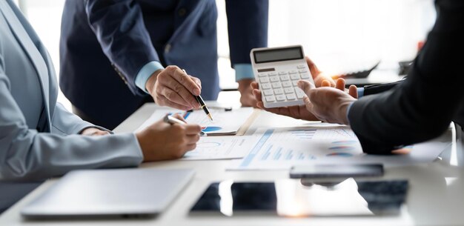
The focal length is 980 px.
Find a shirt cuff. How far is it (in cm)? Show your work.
Position in the image: (147, 74)
Edge pixels: (137, 86), (156, 61)
Size in the image = sqrt((156 - 137)^2 + (86 - 61)^2) = 31 px
True size: about 6.3 cm
Distance from the camera = focal length * true size / size in the image = 980 * 6.3 / 31 = 199.2 cm
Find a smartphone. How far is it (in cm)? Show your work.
Position in the image: (336, 170)
Edge pixels: (290, 172), (382, 170)
Size in the image = sqrt((382 - 290)^2 + (172 - 170)^2) = 92 px
True size: about 13.5 cm
Distance from the camera = focal length * true size / size in the image = 980 * 13.5 / 92 = 143.8 cm
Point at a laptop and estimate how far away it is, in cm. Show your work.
Position in the image: (110, 193)
Edge pixels: (21, 211), (188, 181)
Size in the image = sqrt((188 - 21)^2 + (211 - 181)^2) = 170 px
True size: about 23.4 cm
Distance from the camera = focal length * true size / size in the image = 980 * 23.4 / 170 = 134.9 cm
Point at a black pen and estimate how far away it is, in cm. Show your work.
Position in the image: (202, 104)
Edge pixels: (182, 69), (212, 121)
Size in the image = sqrt((212 - 182)^2 + (121 - 69)^2) = 60 px
True size: about 11.2 cm
Distance from the camera = focal length * true size / size in the image = 980 * 11.2 / 60 = 182.9 cm
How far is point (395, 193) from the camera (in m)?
1.340
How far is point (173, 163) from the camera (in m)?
1.554
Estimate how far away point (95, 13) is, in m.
2.054
